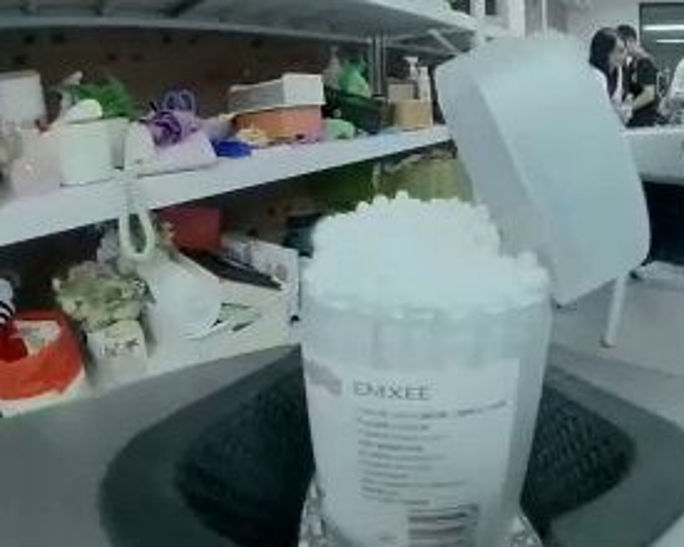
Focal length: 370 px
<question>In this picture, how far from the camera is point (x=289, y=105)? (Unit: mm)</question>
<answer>841</answer>
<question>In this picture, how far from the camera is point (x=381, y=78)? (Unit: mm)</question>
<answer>1644</answer>
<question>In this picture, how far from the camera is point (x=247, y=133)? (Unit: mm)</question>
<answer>863</answer>
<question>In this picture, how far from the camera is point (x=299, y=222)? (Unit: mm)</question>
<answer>1106</answer>
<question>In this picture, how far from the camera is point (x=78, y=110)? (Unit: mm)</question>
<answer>533</answer>
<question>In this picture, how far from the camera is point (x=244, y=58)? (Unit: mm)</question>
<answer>1213</answer>
